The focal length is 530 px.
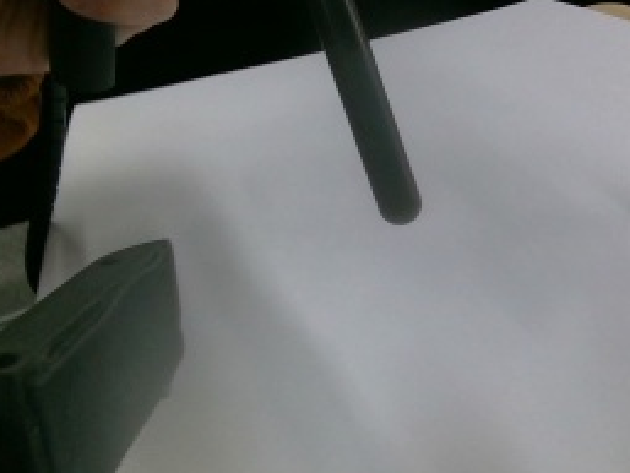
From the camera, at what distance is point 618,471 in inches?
6.13

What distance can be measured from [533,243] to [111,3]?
0.20 m

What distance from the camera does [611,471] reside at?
156mm

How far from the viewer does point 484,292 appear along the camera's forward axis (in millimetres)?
227

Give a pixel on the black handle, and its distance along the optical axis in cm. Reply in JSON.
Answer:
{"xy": [361, 79], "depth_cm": 13.3}

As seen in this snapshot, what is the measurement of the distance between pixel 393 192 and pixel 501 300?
0.11 metres

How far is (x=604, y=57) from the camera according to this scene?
401 mm

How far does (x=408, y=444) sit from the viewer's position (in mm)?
180

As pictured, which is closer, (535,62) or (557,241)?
(557,241)

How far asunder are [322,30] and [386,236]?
151mm

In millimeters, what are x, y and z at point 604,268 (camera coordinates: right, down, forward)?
(129, 14, 223)

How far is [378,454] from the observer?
0.18 m

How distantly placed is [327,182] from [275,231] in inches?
2.06

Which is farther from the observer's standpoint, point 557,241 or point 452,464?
point 557,241

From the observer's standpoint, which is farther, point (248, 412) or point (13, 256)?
point (13, 256)

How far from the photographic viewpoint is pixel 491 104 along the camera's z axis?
1.216 ft

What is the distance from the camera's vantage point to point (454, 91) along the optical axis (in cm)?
39.6

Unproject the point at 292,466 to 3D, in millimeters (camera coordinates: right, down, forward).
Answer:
(-7, 77, 183)
